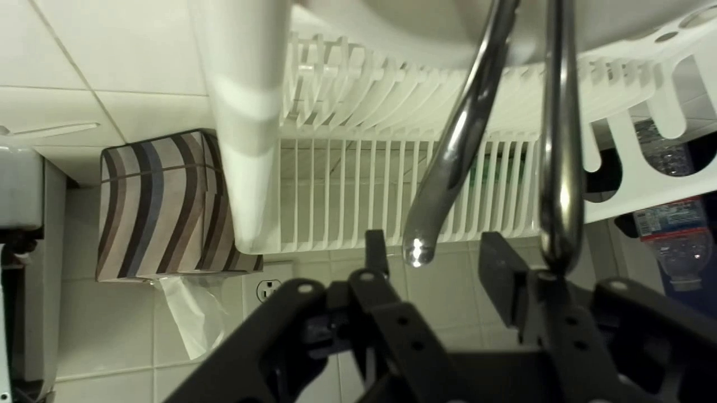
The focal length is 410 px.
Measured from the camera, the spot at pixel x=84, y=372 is 18.6 inches away.
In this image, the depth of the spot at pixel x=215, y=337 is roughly 16.1 inches.
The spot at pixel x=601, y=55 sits 11.8 inches from the camera.
